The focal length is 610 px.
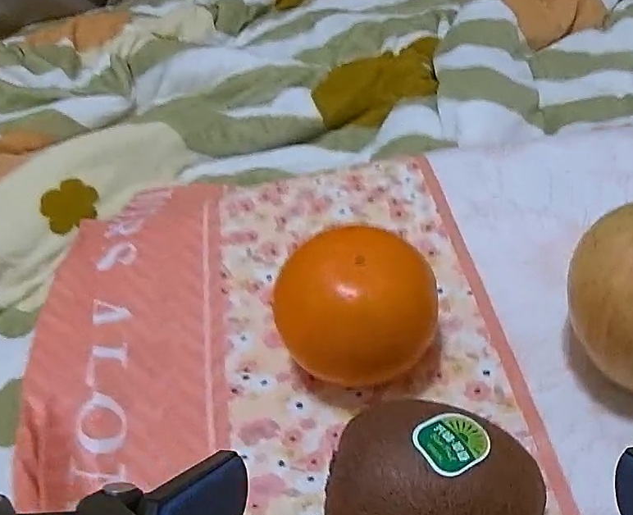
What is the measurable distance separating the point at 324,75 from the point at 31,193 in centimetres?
38.7

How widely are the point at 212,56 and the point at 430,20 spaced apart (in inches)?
12.24

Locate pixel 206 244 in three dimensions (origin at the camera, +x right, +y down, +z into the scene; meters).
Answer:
(-0.052, -0.006, 0.288)

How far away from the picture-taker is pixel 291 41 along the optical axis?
0.877 metres

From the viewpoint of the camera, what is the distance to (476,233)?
0.886 ft

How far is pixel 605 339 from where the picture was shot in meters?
0.176

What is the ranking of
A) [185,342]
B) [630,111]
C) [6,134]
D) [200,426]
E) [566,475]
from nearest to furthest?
[566,475] → [200,426] → [185,342] → [630,111] → [6,134]

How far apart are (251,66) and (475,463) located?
718mm

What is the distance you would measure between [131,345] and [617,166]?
0.251 metres

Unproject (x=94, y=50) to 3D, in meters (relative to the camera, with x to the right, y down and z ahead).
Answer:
(-0.358, -0.326, 0.887)

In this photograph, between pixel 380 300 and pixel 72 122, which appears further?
pixel 72 122

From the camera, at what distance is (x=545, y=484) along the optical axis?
7.10 inches

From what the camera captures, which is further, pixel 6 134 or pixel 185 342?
pixel 6 134

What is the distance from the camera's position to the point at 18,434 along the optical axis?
0.675 feet

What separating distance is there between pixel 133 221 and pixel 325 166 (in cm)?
35.7

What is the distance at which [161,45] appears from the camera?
0.834 meters

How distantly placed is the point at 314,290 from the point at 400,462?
68 mm

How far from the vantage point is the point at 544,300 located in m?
0.236

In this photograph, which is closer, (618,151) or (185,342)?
(185,342)

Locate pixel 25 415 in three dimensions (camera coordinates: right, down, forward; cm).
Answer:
(-11.6, 5.7, 21.5)

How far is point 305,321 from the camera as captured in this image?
20.0 cm

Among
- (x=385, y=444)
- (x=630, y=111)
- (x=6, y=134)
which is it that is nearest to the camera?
(x=385, y=444)

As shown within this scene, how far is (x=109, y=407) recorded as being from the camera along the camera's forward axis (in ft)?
0.734
